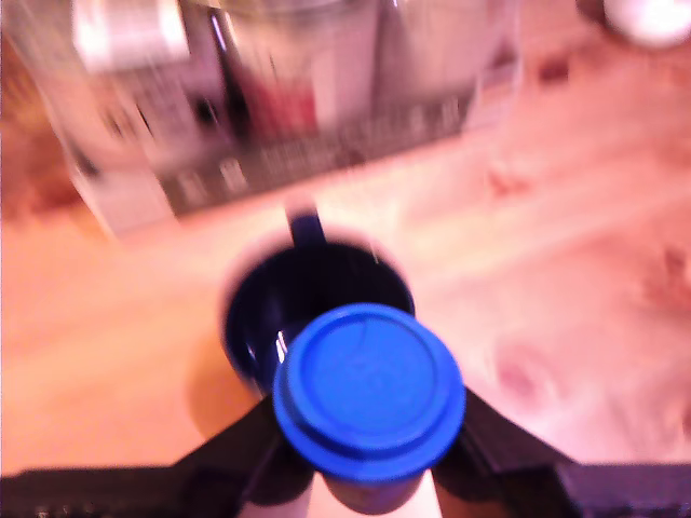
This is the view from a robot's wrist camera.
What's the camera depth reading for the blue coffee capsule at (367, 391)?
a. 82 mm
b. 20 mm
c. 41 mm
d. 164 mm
a. 82 mm
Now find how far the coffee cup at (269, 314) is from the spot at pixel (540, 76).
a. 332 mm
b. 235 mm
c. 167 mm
a. 332 mm
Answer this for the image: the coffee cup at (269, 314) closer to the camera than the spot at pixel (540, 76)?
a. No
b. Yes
b. Yes
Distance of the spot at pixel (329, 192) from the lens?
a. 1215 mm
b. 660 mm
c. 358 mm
c. 358 mm
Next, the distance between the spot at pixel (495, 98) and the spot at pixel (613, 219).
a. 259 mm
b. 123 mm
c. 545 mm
b. 123 mm
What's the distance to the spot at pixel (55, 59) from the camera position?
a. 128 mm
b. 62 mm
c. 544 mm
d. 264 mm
d. 264 mm
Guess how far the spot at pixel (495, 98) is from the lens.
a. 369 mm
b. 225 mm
a. 369 mm
